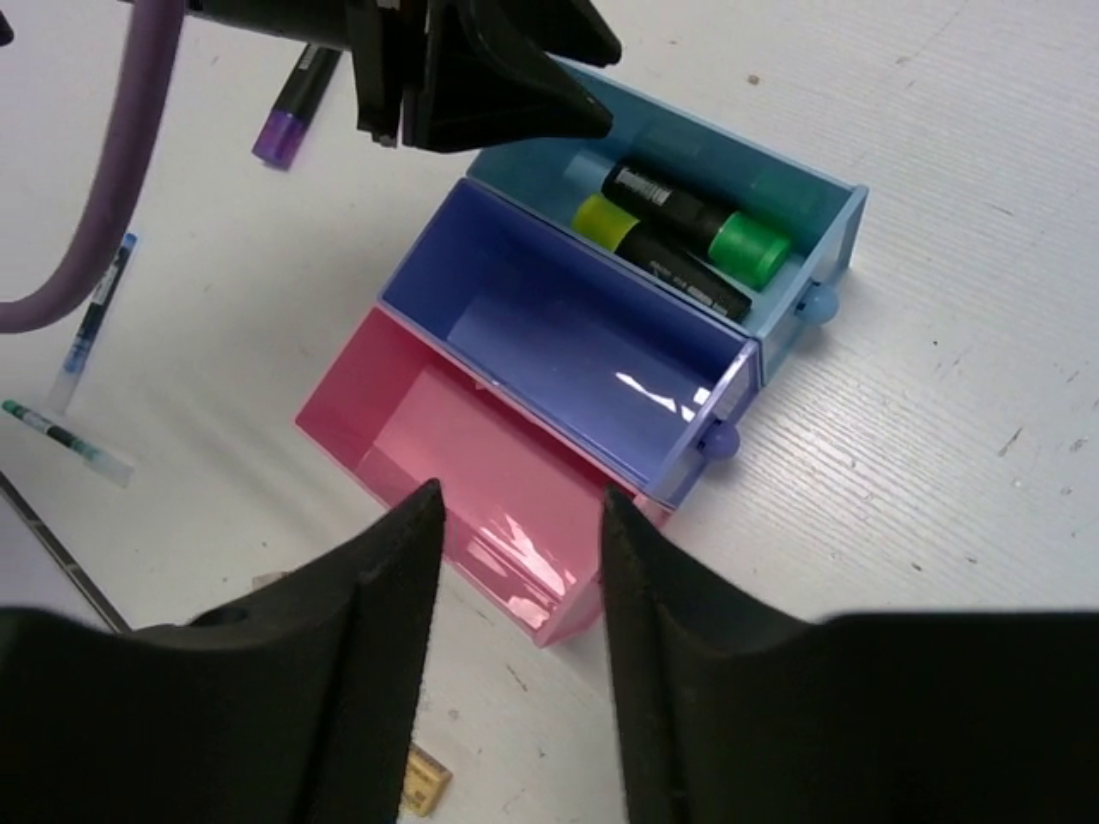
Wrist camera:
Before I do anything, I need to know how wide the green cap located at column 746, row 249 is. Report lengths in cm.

3.5 centimeters

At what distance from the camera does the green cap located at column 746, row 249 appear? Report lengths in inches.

13.0 inches

